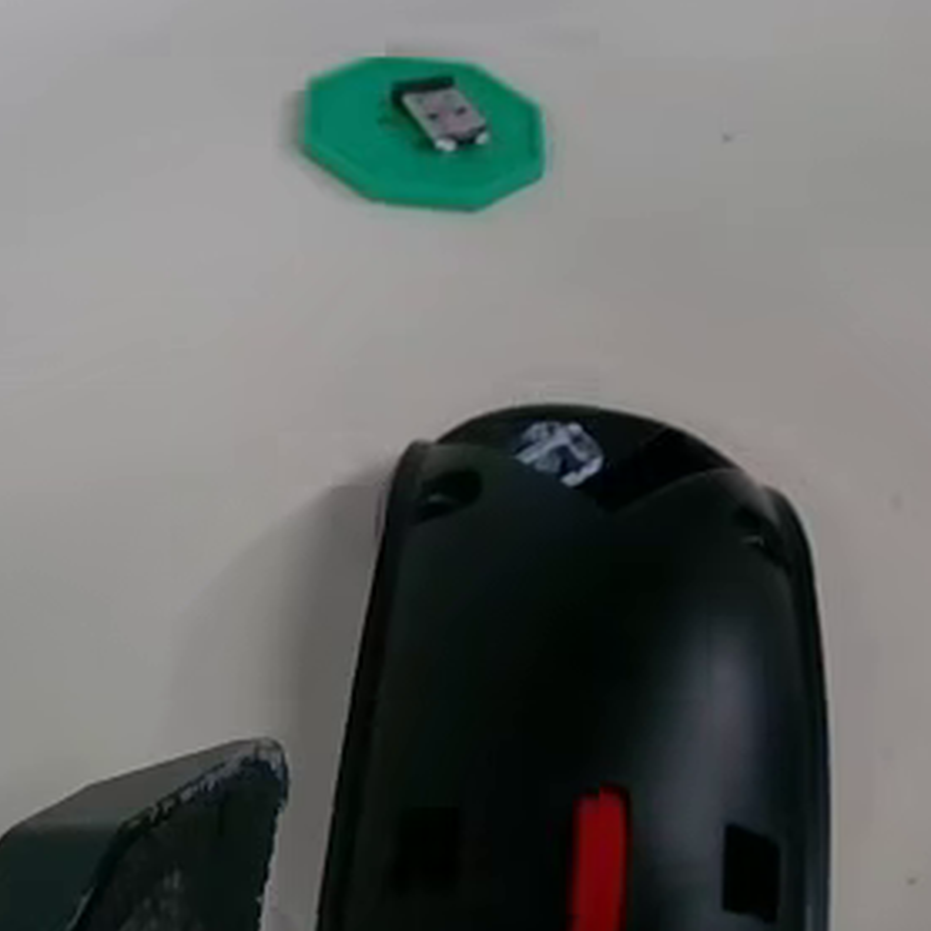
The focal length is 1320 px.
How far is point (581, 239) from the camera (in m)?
0.255
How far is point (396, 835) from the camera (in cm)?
14.8
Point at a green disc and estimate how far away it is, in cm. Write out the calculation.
Pixel: (356, 128)
Edge pixels: (302, 122), (542, 142)
Apparent size = sqrt((542 - 302)**2 + (142 - 122)**2) = 241 px
True size ~ 4.7 cm
Depth = focal length * true size / apparent size = 1320 * 4.7 / 241 = 25.7 cm
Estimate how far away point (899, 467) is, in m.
0.227
